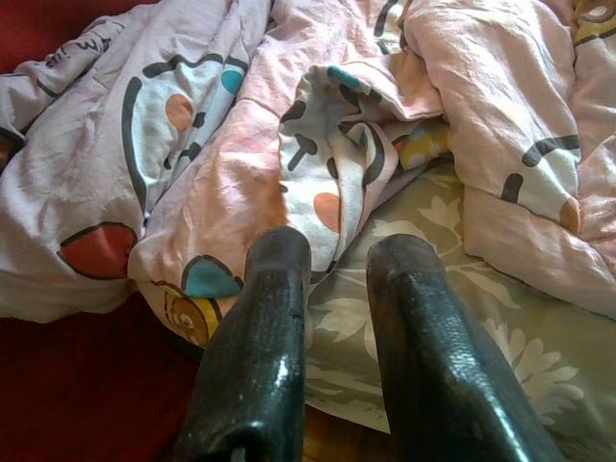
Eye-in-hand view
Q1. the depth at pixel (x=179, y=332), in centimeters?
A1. 33.7 cm

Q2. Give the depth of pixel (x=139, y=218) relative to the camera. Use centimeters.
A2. 33.7 cm

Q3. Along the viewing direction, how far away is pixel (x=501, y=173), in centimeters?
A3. 26.4 cm

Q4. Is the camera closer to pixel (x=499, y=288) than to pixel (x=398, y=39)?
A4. yes

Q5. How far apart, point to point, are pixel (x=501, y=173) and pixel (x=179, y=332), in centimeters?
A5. 28.7 cm

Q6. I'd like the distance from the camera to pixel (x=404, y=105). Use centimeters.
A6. 30.6 cm

